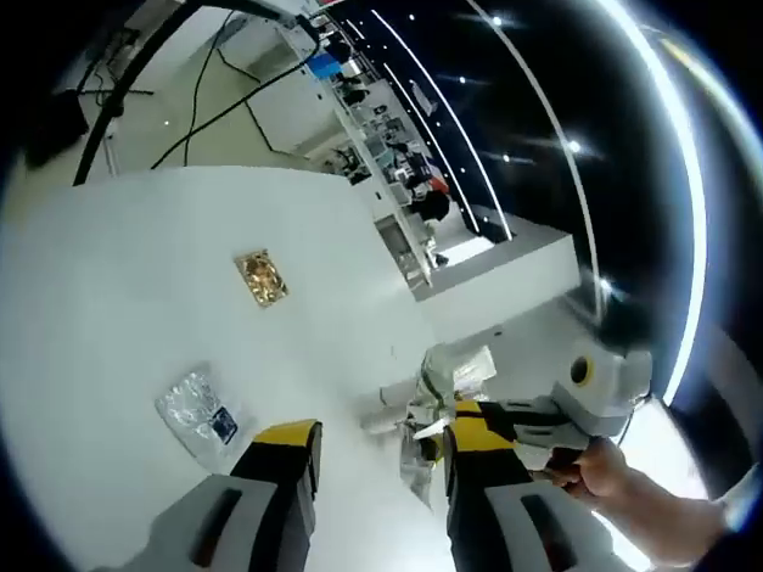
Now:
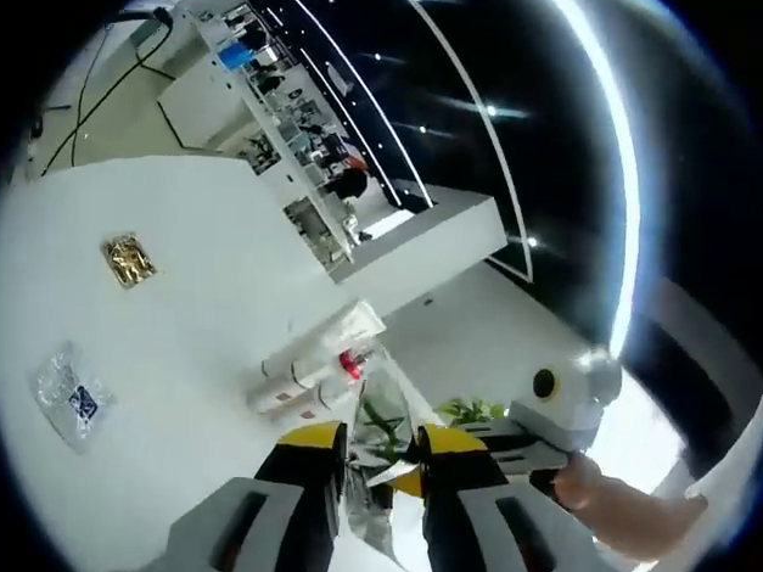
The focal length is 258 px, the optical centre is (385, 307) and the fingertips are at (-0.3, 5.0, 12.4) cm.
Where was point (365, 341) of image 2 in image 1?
[476, 382]
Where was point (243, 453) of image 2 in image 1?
[353, 474]
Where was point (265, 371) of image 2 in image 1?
[384, 399]
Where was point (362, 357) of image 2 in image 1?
[471, 395]
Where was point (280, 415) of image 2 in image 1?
[385, 440]
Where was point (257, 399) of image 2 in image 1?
[371, 425]
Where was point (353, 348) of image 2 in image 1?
[466, 387]
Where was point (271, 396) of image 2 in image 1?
[388, 422]
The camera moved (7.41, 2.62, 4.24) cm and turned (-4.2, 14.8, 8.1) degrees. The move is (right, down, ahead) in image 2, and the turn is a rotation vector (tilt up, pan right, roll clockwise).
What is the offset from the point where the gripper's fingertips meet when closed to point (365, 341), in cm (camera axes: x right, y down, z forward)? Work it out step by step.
In image 1: (476, 382)
Lens distortion: too large to triangulate
Estimated depth ≈ 30.5 cm
Right of the camera = (x - centre x) × depth / focal length = (365 - 385) × 30.5 / 258 = -2.4 cm
Down from the camera = (y - centre y) × depth / focal length = (341 - 307) × 30.5 / 258 = 4.0 cm
From the fingertips = (right, down, depth) - fingertips = (-2.4, 4.0, 30.5) - (-0.3, 5.0, 12.4) = (-2.1, -1.0, 18.1) cm
Between the fingers? no
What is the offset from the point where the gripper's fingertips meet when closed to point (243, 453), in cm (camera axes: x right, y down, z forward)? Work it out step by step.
In image 1: (353, 474)
Lens distortion: too large to triangulate
Estimated depth ≈ 20.9 cm
Right of the camera ≈ -14.9 cm
Down from the camera ≈ 15.3 cm
From the fingertips = (right, down, depth) - fingertips = (-14.9, 15.3, 20.9) - (-0.3, 5.0, 12.4) = (-14.6, 10.3, 8.5) cm
Between the fingers? no
